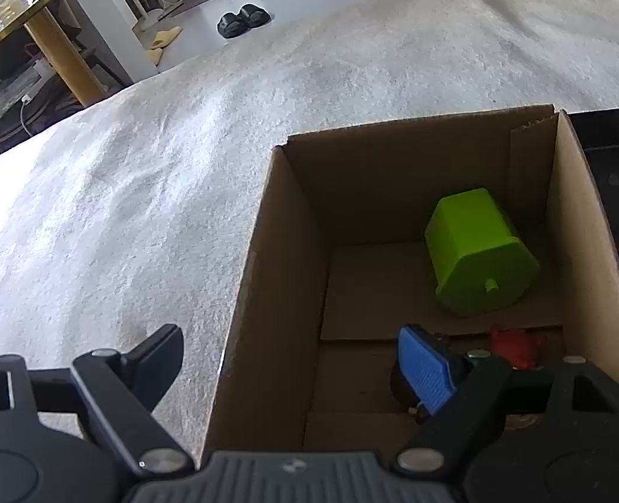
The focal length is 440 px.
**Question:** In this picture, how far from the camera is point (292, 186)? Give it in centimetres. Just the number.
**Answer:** 23.9

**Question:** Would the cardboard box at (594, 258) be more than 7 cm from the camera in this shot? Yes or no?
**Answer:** Yes.

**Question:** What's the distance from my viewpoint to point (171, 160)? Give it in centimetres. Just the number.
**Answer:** 49.1

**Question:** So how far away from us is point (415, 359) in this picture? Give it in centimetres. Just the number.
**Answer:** 12.1

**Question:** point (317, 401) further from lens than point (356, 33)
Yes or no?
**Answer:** No.

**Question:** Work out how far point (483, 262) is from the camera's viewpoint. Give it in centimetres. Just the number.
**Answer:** 19.9

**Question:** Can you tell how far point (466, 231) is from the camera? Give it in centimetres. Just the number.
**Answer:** 20.6

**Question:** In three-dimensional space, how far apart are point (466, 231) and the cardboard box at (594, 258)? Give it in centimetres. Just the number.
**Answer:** 6.9

